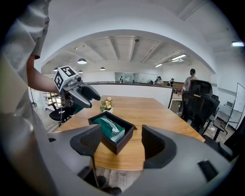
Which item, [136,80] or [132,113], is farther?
[136,80]

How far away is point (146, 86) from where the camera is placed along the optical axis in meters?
1.075

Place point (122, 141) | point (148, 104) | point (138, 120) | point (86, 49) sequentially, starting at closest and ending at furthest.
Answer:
point (122, 141) < point (138, 120) < point (148, 104) < point (86, 49)

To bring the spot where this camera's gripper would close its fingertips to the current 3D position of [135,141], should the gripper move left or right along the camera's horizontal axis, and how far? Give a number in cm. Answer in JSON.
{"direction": "right", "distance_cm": 7.5}

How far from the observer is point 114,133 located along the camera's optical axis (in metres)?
0.216

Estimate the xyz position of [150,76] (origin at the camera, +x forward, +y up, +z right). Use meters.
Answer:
(5.734, 2.150, 3.022)

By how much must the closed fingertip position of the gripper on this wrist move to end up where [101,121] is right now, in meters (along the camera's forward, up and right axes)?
(0.160, -0.074, -0.100)

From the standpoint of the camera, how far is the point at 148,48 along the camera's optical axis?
339.8 cm

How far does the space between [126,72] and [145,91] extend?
5.241 m

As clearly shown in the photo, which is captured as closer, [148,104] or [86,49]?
[148,104]

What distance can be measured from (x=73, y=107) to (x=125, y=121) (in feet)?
4.563

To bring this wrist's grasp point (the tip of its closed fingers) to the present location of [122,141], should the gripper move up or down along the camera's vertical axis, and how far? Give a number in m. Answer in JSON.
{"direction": "down", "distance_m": 0.116}

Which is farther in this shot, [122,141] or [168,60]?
[168,60]

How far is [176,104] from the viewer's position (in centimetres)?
289.5

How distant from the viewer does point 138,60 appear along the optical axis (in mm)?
5354

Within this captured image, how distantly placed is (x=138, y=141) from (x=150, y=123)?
0.189 meters

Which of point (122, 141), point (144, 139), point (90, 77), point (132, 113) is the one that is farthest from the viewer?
point (90, 77)

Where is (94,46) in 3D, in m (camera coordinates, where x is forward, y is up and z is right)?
(3.258, 3.739, -2.108)

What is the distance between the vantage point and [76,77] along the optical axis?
0.192 metres

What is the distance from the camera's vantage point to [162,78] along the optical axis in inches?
229.87

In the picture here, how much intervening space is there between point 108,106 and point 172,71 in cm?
693.1

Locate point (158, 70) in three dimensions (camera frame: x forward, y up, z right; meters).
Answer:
(5.524, 2.987, 4.013)

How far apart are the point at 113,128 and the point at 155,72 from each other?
23.253 feet

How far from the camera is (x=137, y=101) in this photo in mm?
859

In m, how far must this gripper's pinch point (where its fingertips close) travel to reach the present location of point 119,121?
0.215

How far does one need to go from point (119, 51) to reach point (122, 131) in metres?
5.991

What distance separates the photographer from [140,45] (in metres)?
3.223
